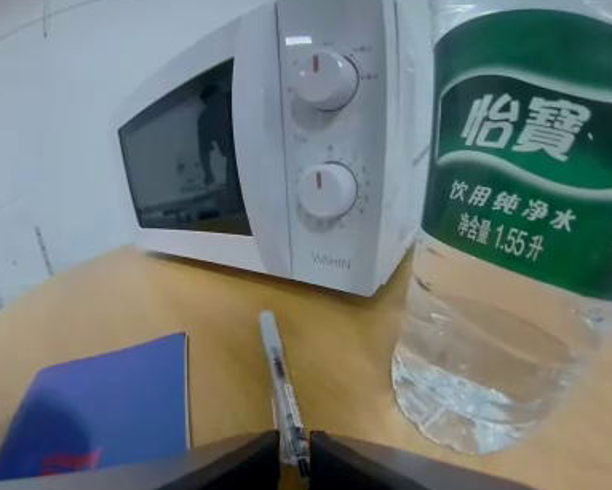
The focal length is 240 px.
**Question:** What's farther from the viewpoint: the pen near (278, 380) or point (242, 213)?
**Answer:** Point (242, 213) is the more distant one.

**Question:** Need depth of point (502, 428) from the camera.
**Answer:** Looks like 6.4 centimetres.

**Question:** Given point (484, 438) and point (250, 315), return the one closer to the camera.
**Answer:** It's point (484, 438).

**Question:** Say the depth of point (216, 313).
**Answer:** Approximately 20.4 centimetres.

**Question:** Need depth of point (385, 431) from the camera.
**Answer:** 9.3 centimetres from the camera.

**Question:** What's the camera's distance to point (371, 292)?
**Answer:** Looks like 18.7 centimetres.

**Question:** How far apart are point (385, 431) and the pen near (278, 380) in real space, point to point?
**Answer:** Close to 6.7 centimetres.

